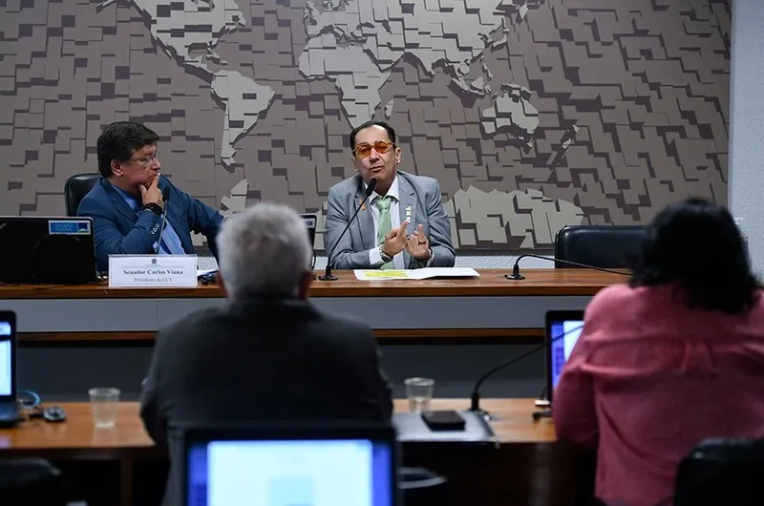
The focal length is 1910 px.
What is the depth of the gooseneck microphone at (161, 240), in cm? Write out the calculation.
Edges: (162, 190), (162, 253)
Actual size across the line of sight ≈ 25.1 cm
Apparent size = 253 − 190 = 63 px
Depth = focal length × actual size / apparent size = 1910 × 25.1 / 63 = 761.0 cm
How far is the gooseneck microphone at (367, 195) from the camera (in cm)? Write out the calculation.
Edges: (371, 178), (327, 280)
Actual size across the line of sight ≈ 43.0 cm
Apparent size = √((371 − 327)² + (280 − 178)²) = 111 px
Depth = focal length × actual size / apparent size = 1910 × 43.0 / 111 = 739.9 cm
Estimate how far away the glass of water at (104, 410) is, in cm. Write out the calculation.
Edges: (104, 387), (104, 428)
Actual size across the line of sight ≈ 8.7 cm
Apparent size = 428 − 387 = 41 px
Depth = focal length × actual size / apparent size = 1910 × 8.7 / 41 = 405.3 cm
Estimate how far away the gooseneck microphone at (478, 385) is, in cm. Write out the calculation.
Edges: (484, 416), (582, 324)
Actual size across the line of sight ≈ 30.7 cm
Apparent size = √((582 − 484)² + (416 − 324)²) = 134 px
Depth = focal length × actual size / apparent size = 1910 × 30.7 / 134 = 437.6 cm
